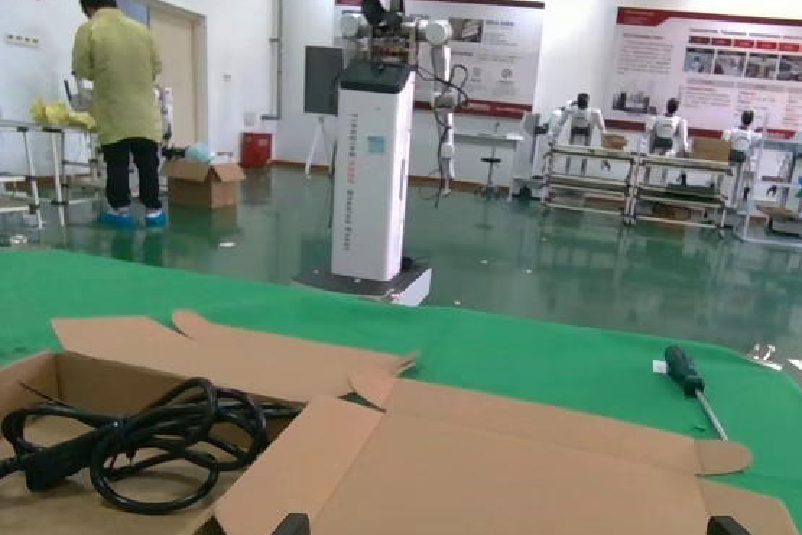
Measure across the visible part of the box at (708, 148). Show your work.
True span ≈ 36.8 cm
Opposite edges: (692, 147), (729, 151)
Span in the image = sqrt((729 - 692)^2 + (151 - 147)^2) = 37 px
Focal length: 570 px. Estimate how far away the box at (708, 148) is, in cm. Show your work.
Distance = focal length * true span / span in the image = 570 * 36.8 / 37 = 566.9 cm
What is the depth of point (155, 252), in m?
3.702
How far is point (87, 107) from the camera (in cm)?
430.9
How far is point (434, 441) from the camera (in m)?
0.448
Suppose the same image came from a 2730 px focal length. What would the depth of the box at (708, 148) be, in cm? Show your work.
Distance = focal length * true span / span in the image = 2730 * 36.8 / 37 = 2715.2 cm
